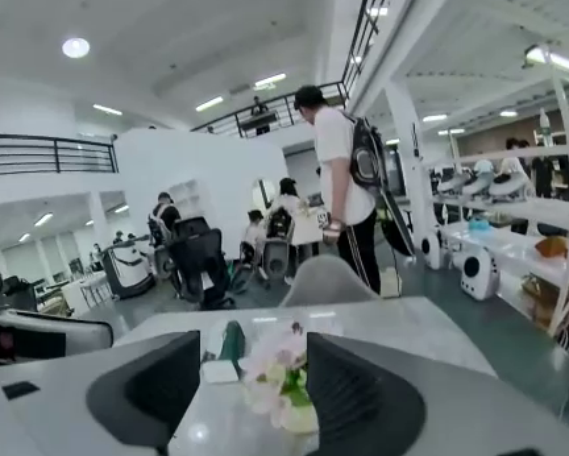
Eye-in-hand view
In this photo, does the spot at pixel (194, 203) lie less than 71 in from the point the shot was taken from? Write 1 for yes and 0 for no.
0
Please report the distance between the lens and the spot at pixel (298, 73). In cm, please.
About 655.7 cm.
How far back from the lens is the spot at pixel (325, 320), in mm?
I'd estimate 592 mm.
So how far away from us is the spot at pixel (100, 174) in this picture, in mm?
I'd say 3238 mm.
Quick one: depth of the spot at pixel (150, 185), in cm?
Depth: 364.9 cm.
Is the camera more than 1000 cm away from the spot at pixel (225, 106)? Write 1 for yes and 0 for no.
0
